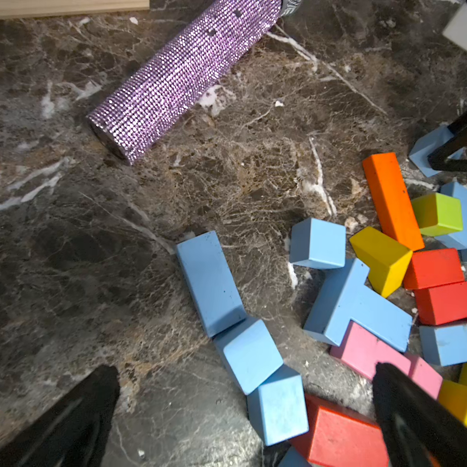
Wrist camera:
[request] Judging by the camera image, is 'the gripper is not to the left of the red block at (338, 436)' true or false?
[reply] false
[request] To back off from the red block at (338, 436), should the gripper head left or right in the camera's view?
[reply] left
